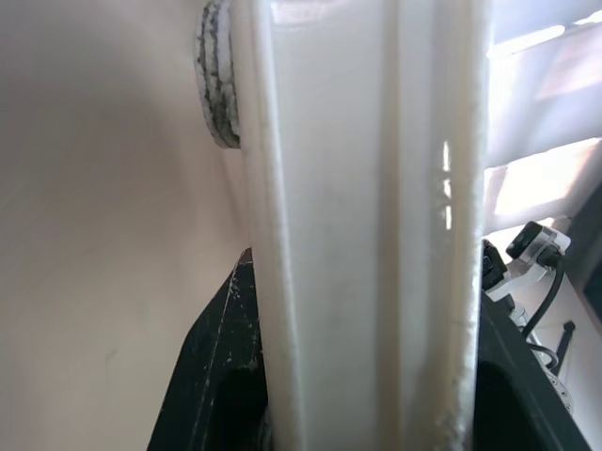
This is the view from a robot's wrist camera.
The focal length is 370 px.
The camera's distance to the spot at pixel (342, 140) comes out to six centimetres.
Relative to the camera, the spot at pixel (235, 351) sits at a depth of six centimetres.
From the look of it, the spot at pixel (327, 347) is six centimetres from the camera.
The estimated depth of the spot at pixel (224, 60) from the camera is six centimetres.
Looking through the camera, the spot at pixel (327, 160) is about six centimetres away.
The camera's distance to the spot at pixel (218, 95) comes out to seven centimetres.
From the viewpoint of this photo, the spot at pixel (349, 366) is six centimetres away.
